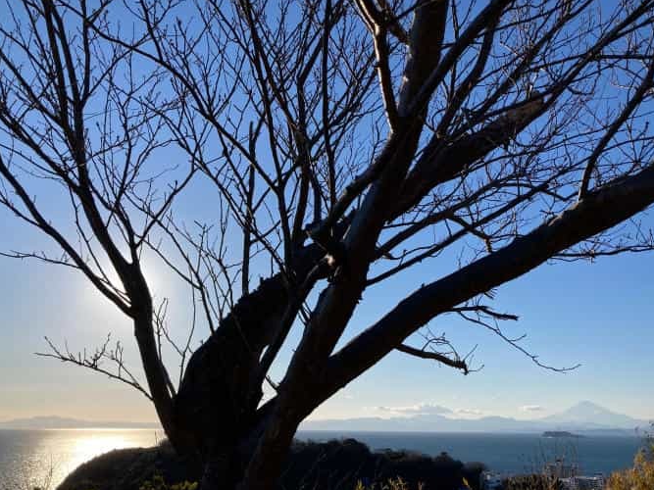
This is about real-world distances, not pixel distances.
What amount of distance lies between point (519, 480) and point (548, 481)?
537 mm

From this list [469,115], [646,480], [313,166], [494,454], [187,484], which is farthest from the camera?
[494,454]

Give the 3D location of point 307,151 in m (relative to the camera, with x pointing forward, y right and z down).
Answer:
(2.30, -0.08, -0.37)

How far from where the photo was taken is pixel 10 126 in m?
2.78

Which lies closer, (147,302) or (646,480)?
(147,302)

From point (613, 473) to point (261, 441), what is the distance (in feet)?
15.7

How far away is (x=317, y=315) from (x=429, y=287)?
0.44 metres

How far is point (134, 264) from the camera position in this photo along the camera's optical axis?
284cm

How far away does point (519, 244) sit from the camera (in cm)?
215

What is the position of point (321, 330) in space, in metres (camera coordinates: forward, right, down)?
(2.23, -0.02, 0.33)

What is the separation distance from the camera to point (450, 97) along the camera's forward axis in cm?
250

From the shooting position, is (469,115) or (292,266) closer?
(469,115)

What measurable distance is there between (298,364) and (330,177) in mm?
753

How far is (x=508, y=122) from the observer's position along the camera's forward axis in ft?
8.59

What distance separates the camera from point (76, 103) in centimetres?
299

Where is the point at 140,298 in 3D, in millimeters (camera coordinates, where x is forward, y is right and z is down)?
(2772, -881, 253)

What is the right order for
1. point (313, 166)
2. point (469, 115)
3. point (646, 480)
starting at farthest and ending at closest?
point (646, 480), point (313, 166), point (469, 115)

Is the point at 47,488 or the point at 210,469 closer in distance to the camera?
the point at 210,469

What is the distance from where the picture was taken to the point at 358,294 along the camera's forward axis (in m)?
2.21

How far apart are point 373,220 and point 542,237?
0.61 metres

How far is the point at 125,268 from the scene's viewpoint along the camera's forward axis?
280 centimetres

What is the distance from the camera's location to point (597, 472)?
6.57 m

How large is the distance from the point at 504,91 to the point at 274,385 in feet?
5.31
